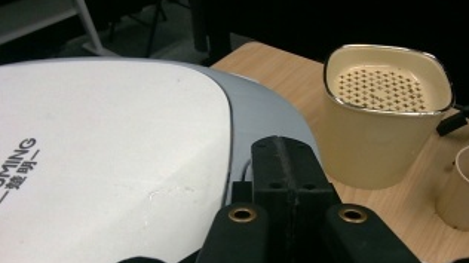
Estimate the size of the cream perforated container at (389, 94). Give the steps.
Actual size ~ 18.6 cm
Opposite edges: (377, 188), (393, 46)
Size in the image = sqrt((393 - 377)**2 + (188 - 46)**2) = 143 px
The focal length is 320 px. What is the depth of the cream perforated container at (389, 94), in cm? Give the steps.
Depth = focal length * actual size / size in the image = 320 * 18.6 / 143 = 41.6 cm
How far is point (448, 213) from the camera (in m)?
0.38
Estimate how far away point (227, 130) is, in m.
0.14
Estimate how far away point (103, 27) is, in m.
2.15
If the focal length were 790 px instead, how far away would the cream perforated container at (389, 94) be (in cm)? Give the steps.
Depth = focal length * actual size / size in the image = 790 * 18.6 / 143 = 102.8 cm
